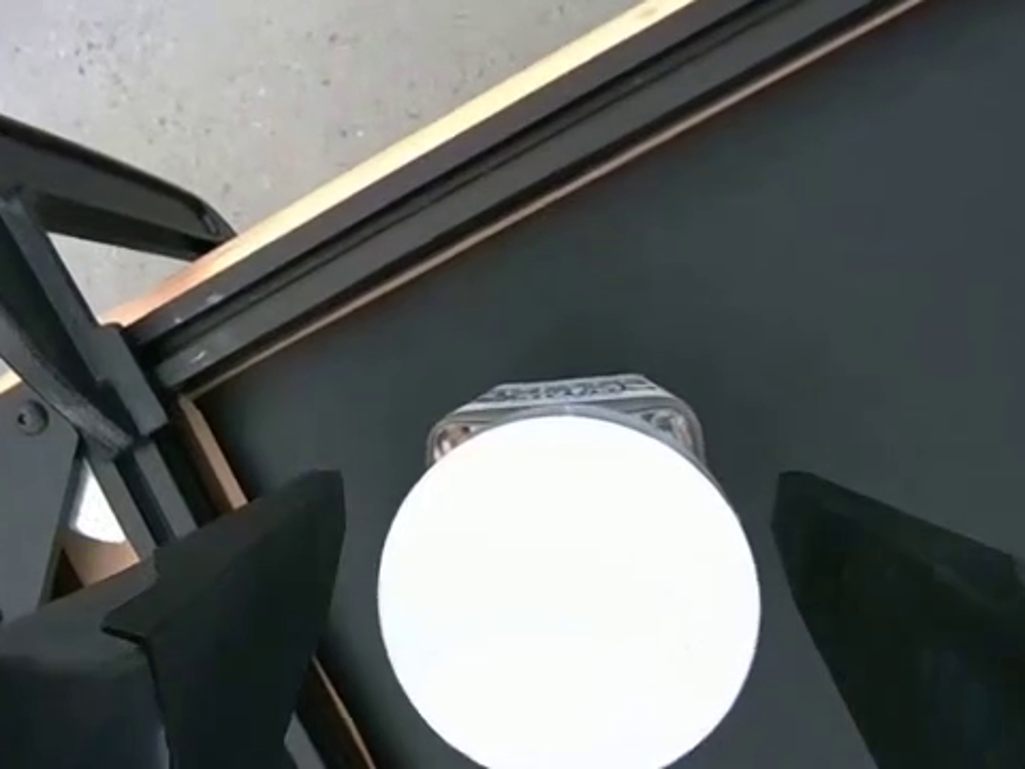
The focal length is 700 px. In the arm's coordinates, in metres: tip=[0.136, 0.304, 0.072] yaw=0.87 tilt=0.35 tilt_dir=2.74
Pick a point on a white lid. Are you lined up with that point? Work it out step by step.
White lid: pixel (571, 586)
Where the gripper would land: (558, 512)
Offset right in the picture ~ 0.002 m
Offset up in the picture ~ -0.002 m
Picture right, in the arm's axes = (cos(yaw), sin(yaw)) = (cos(0.87), sin(0.87)) = (0.645, 0.764)
Picture up, in the arm's axes = (-sin(yaw), cos(yaw)) = (-0.764, 0.645)
Move = offset right * picture right + offset up * picture up = 0.002 * (0.645, 0.764) + (-0.002) * (-0.764, 0.645) = (0.003, 0.000) m
Target = tip + move = (0.136, 0.304) + (0.003, 0.000) = (0.139, 0.304) m
Length of the move = sqrt(0.003**2 + 0.000**2) = 0.003 m
Lined up (within 0.02 m)? 0.003 < 0.02, so yes
